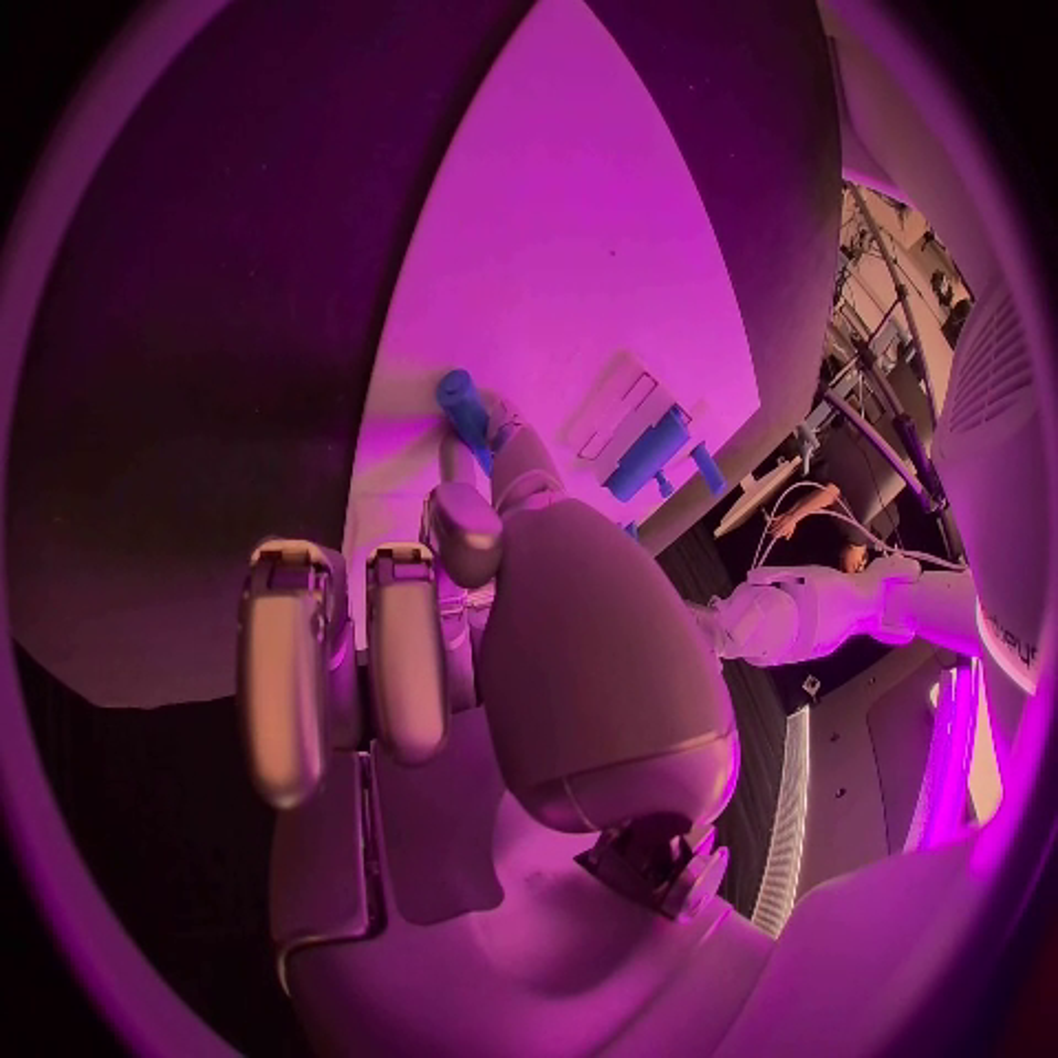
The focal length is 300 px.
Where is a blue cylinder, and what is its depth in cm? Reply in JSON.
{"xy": [655, 446], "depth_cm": 17.2}
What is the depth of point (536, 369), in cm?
12.5
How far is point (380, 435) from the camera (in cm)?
11.4
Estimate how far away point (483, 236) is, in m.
0.074
